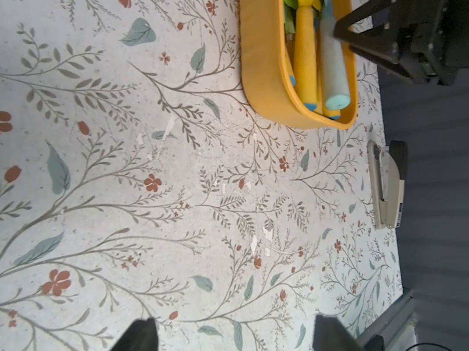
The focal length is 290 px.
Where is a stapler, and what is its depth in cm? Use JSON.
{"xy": [388, 160], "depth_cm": 51.9}
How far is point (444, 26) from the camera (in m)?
0.249
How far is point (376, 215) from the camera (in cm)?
52.5
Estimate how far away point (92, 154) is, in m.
0.200
